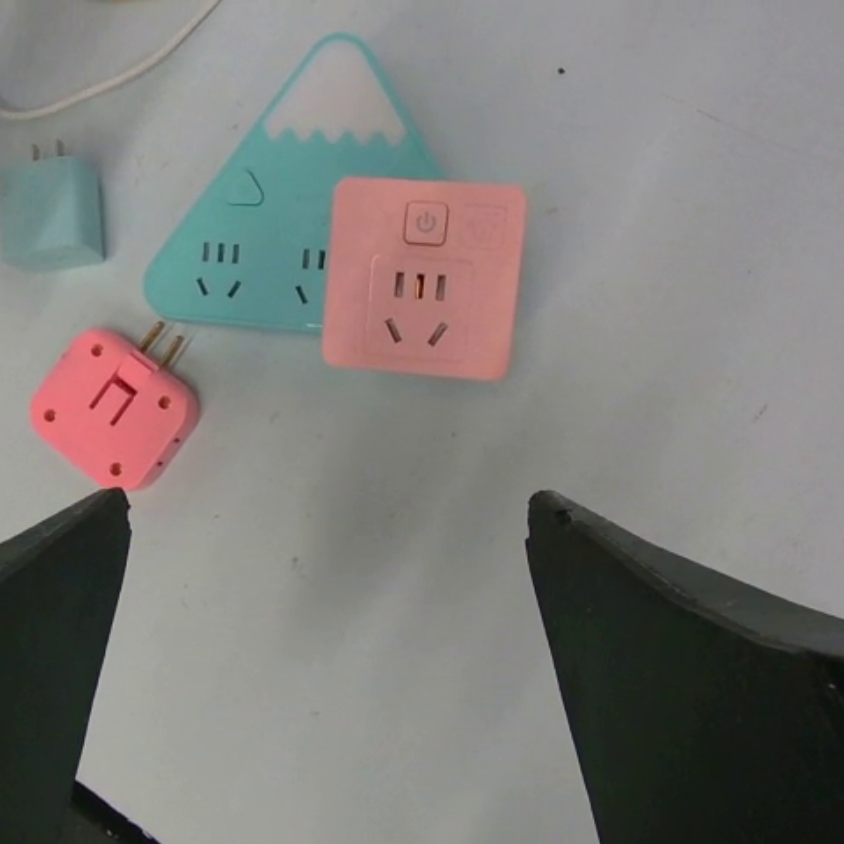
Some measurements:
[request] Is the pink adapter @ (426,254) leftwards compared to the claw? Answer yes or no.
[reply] No.
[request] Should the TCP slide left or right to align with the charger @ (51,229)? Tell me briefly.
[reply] The charger @ (51,229) is positioned to the gripper's left.
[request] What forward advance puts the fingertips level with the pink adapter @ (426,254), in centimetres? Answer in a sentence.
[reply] In the pointing direction, the distance still to close between the jaws and the pink adapter @ (426,254) is 9.2 centimetres.
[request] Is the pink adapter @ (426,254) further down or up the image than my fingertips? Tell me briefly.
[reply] In the image, the pink adapter @ (426,254) appears further up.
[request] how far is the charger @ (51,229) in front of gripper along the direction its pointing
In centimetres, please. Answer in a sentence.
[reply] The gripper's remaining advance to be level with the charger @ (51,229) is 17.5 centimetres.
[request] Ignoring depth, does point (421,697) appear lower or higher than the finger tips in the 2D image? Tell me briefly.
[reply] In the 2D image, point (421,697) appears lower than the finger tips.
